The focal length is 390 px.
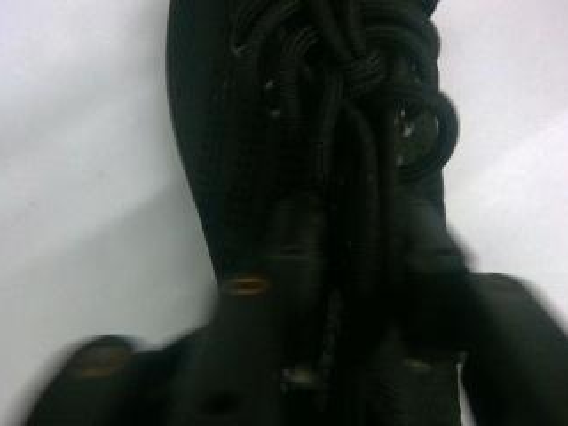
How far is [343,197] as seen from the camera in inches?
3.74

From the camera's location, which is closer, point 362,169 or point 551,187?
point 362,169

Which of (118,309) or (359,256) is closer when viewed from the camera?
(359,256)

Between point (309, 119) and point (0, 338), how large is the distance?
0.159 m

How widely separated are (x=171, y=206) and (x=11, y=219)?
6.4 cm

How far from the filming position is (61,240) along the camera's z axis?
0.168 m

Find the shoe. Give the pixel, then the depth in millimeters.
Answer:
[313, 134], 97 millimeters

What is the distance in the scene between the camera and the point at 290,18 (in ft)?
0.327

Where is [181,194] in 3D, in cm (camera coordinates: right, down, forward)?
(-4.3, -0.8, 17.0)

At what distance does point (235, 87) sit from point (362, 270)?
6.7cm

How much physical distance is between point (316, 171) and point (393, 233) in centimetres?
2.5

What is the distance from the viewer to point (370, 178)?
0.090 meters

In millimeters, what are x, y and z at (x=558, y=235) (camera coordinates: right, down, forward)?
(135, 11, 178)

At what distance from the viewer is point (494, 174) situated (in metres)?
0.176

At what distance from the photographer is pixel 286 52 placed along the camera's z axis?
98mm

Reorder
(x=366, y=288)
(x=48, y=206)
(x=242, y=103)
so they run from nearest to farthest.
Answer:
(x=366, y=288)
(x=242, y=103)
(x=48, y=206)

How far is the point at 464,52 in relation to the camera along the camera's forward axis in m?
0.176

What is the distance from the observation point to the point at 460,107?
17.6cm
